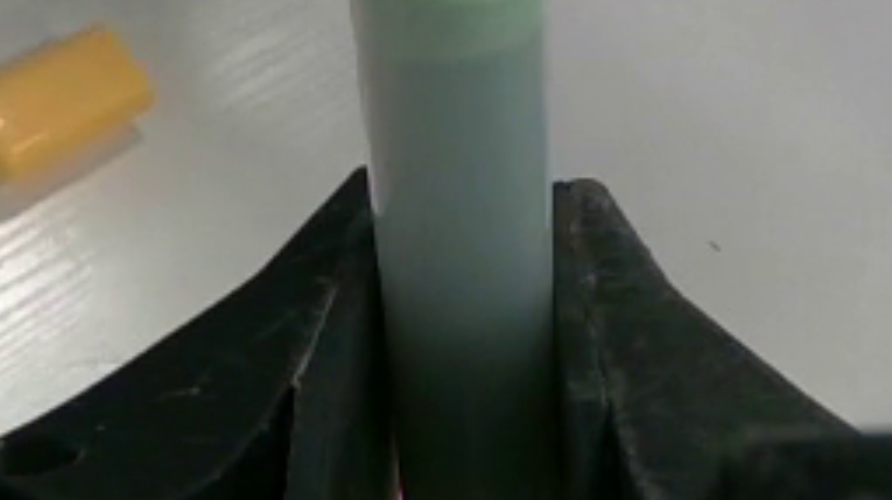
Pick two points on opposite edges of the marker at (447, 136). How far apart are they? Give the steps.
Physical size ≈ 1.3 cm
Edges: (369, 138), (544, 134)
Size in pixels = √((544 - 369)² + (138 - 134)²) = 175 px
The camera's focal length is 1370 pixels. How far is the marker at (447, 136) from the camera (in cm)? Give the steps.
Depth = focal length × physical size / size in pixels = 1370 × 1.3 / 175 = 10.2 cm
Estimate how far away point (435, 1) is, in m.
0.095
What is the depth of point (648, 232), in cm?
37.2
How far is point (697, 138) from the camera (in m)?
0.398
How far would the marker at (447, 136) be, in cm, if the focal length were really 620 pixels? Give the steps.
Depth = focal length × physical size / size in pixels = 620 × 1.3 / 175 = 4.6 cm
